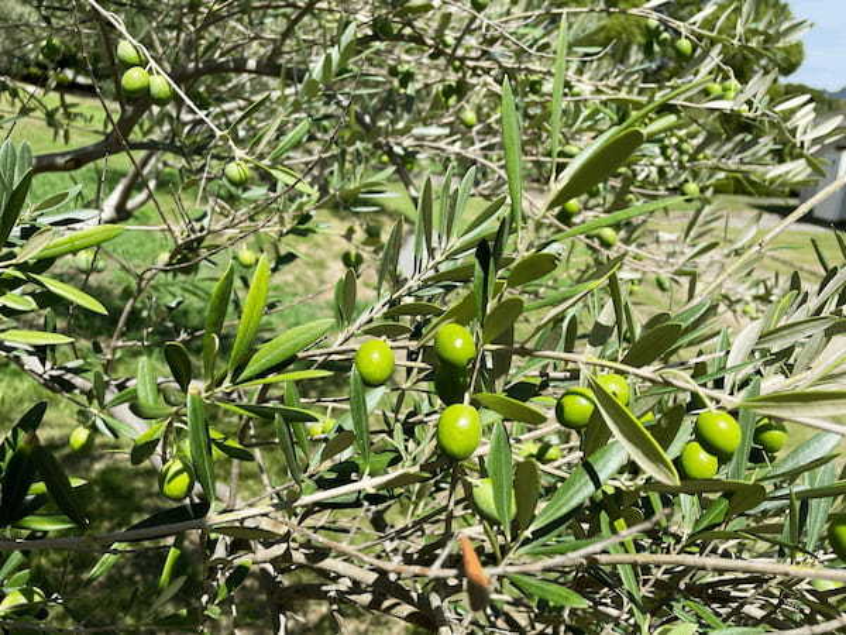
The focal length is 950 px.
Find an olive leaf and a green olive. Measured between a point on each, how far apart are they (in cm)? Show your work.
Olive leaf: at (633, 436), depth ≈ 33.1 cm
Green olive: at (458, 431), depth ≈ 37.1 cm
Difference in the image plane ≈ 5.9 cm
Depth difference = 37.1 − 33.1 = 4.0 cm
Total distance = √(difference in the image plane² + depth difference²) = √(5.9² + 4.0²) = 7.1 cm
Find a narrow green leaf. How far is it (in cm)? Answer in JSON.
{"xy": [559, 92], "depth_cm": 36.6}
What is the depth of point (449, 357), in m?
0.372
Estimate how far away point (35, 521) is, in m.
0.480
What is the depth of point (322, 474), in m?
0.486
